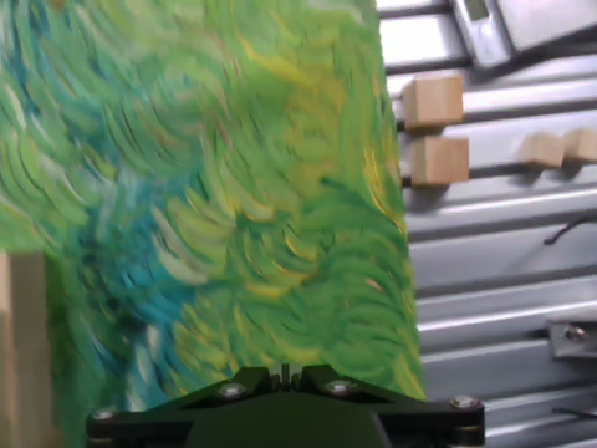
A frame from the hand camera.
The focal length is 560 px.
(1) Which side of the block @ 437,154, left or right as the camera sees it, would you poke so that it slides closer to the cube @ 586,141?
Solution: left
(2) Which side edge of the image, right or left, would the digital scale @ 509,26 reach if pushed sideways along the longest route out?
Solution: left
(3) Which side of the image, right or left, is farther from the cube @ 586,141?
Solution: left
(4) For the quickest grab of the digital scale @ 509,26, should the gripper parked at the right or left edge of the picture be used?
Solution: right
